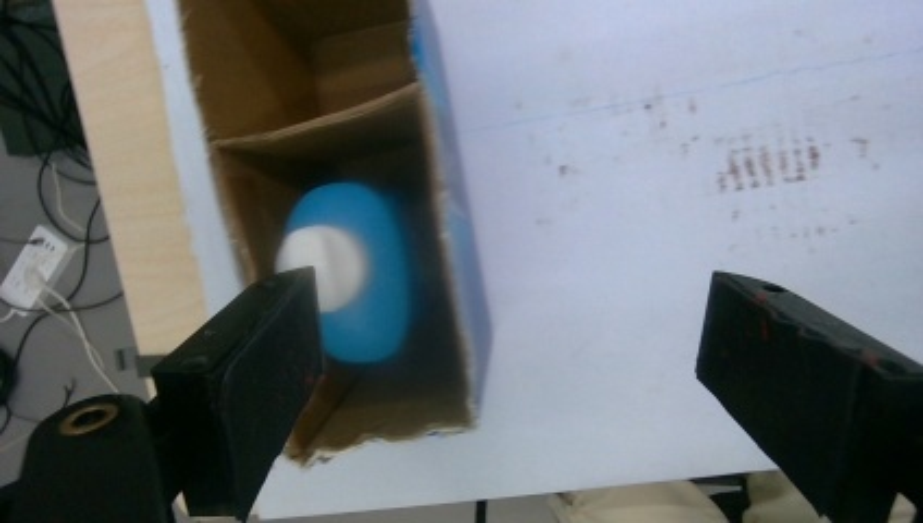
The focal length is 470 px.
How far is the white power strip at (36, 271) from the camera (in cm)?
115.8
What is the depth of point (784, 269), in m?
0.356
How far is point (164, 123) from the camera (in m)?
0.395
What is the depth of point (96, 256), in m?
1.156
